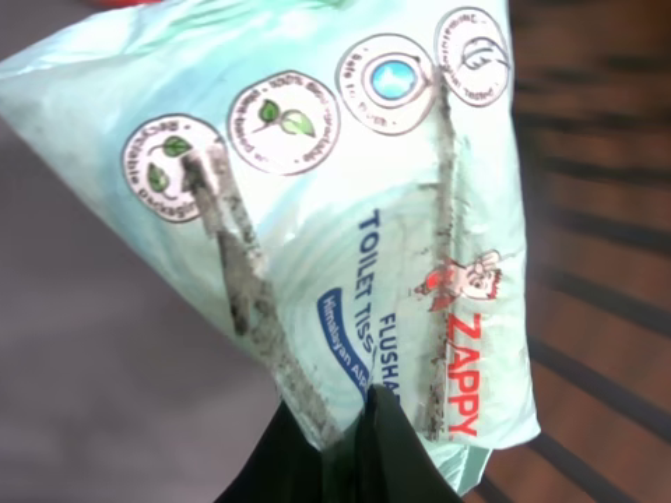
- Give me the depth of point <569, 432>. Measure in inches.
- 7.6 inches
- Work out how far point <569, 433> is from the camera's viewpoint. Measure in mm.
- 193 millimeters
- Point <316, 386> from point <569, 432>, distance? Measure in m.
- 0.166 meters
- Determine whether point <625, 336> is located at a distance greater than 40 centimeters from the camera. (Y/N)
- N
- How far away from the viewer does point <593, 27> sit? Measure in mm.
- 128 millimeters
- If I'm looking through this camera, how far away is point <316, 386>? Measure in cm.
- 7.7 centimeters
